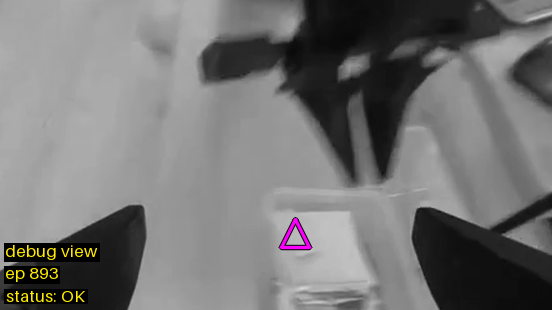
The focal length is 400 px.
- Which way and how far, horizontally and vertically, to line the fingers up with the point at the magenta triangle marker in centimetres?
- 4 cm right / 14 cm down
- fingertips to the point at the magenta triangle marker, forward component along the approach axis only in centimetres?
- about 23 cm
